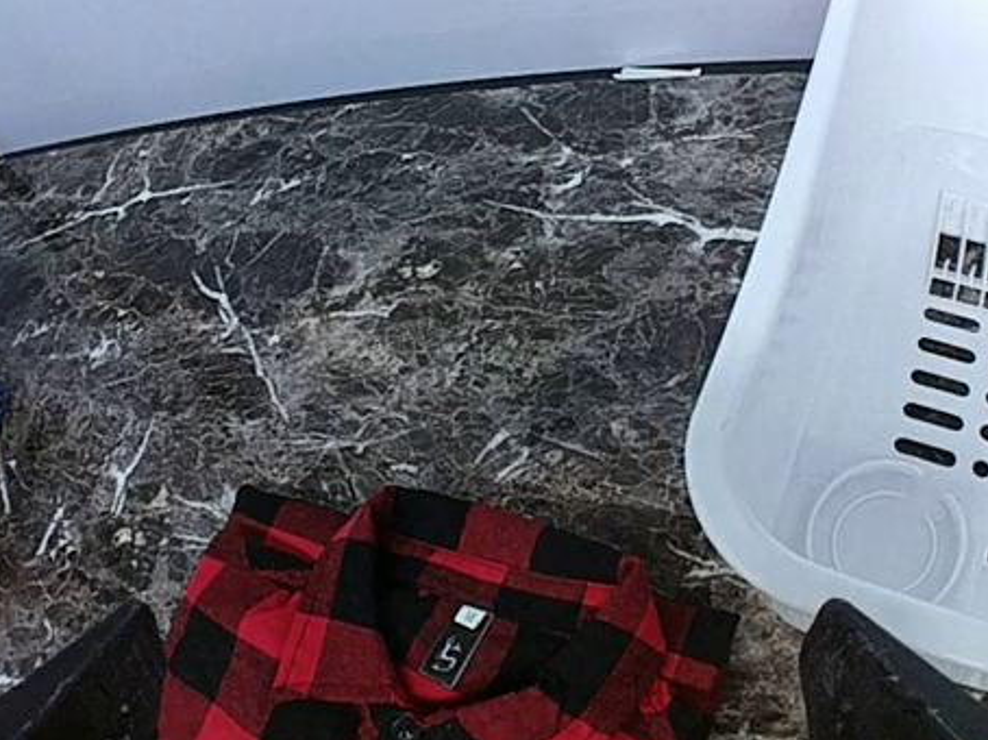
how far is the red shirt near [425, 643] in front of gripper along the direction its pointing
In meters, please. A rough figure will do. 0.13 m.
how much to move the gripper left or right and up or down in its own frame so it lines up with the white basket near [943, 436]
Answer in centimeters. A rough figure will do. You'd move 21 cm to the right and 10 cm down.
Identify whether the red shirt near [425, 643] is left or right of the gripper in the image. Going by the photo, left.
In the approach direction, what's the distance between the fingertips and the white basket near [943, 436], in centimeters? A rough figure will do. Roughly 17 cm.
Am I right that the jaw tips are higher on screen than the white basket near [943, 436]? No.
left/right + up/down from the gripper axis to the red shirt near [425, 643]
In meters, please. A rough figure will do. The sideways and vertical offset from the gripper's axis to the red shirt near [425, 643] is 0.02 m to the left and 0.18 m down.
